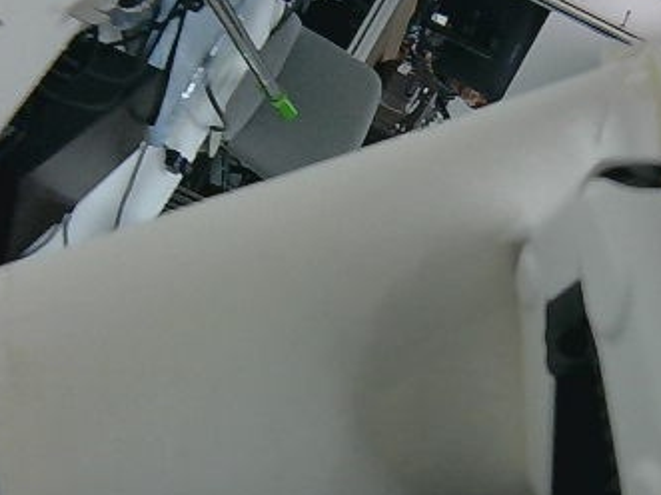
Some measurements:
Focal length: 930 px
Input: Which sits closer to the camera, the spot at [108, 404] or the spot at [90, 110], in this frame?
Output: The spot at [108, 404]
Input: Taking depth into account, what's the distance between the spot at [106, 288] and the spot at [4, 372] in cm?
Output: Around 2.6 centimetres
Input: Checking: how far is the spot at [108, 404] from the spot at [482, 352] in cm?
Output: Around 7.4 centimetres
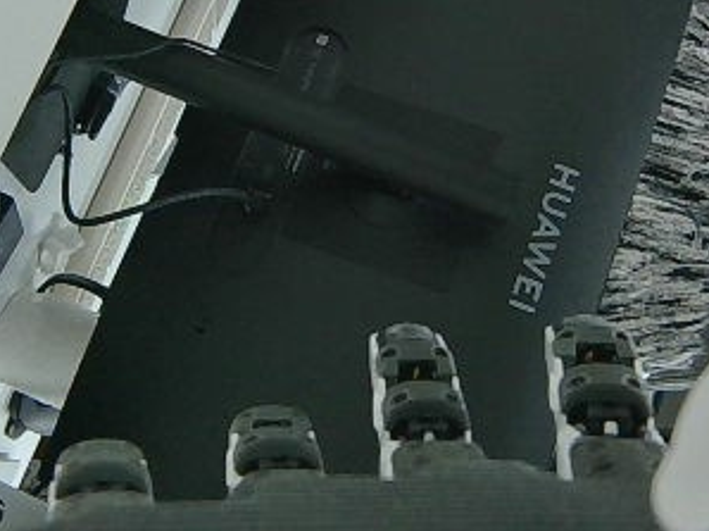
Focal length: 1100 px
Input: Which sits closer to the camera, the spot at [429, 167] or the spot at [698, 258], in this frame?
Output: The spot at [429, 167]
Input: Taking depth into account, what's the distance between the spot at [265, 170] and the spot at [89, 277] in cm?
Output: Around 29.0 centimetres
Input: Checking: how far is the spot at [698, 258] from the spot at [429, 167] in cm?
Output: Around 87.8 centimetres
